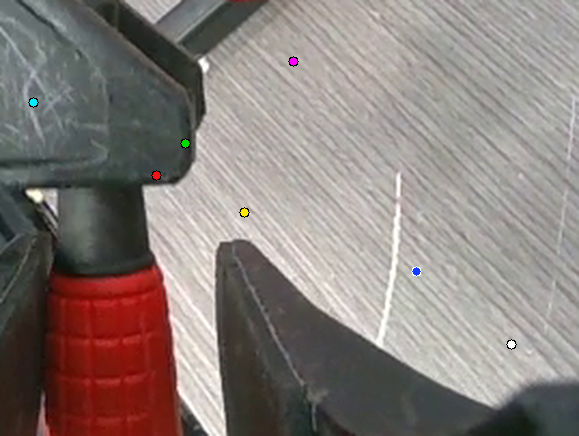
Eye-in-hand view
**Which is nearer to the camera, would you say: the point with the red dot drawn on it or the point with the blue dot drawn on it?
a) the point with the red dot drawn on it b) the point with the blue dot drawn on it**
a

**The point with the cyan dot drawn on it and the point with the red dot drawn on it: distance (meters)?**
0.02 metres

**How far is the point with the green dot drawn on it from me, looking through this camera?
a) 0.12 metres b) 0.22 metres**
a

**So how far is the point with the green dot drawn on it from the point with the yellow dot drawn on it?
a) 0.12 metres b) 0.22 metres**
b

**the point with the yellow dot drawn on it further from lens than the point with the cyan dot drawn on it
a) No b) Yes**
b

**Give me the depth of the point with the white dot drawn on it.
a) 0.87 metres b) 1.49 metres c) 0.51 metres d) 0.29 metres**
d

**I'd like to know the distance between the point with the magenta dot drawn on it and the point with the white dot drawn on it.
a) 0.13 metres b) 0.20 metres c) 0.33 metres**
a

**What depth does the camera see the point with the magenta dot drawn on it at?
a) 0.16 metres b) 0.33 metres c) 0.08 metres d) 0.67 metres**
b

